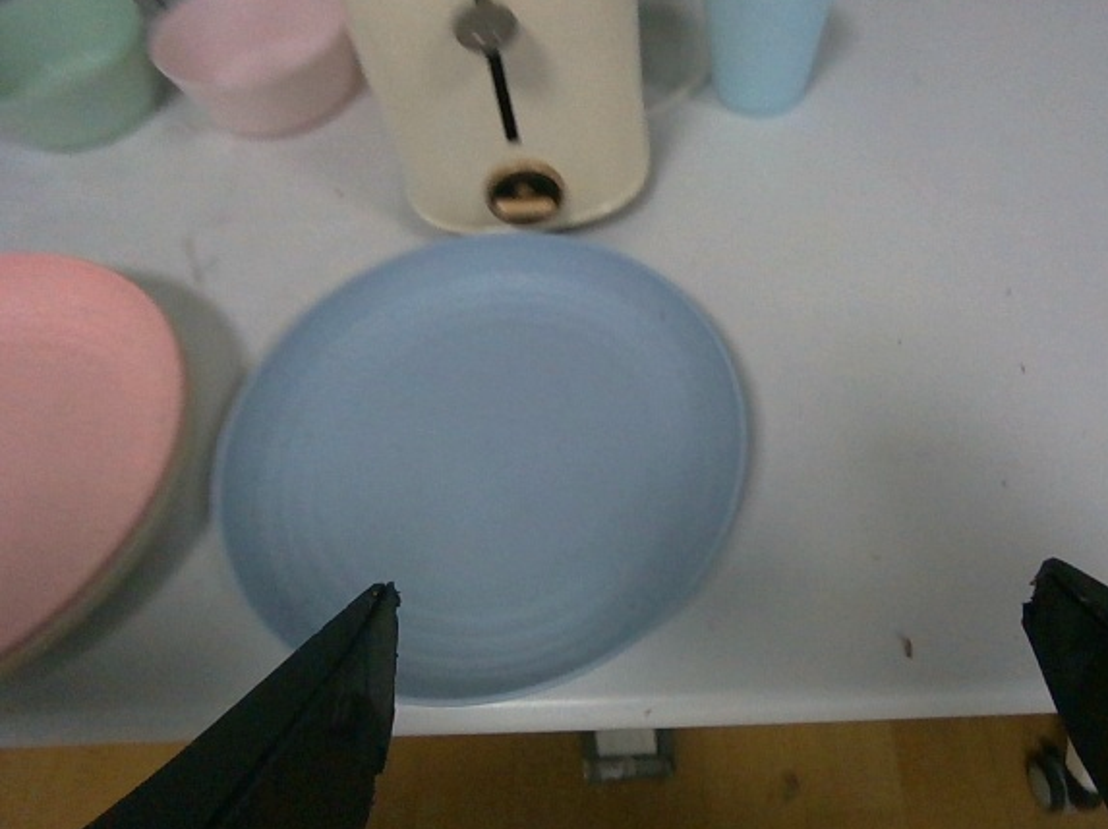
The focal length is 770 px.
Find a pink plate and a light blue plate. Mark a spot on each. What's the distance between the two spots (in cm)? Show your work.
Pink plate: at (91, 368), depth ≈ 38.7 cm
Light blue plate: at (499, 426), depth ≈ 36.2 cm
Offset across the image ≈ 21.4 cm
Depth offset = 38.7 − 36.2 = 2.5 cm
Straight-line distance = √(offset across the image² + depth offset²) = √(21.4² + 2.5²) = 21.5 cm
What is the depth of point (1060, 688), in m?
0.09
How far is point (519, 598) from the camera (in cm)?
31.7
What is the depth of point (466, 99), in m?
0.34
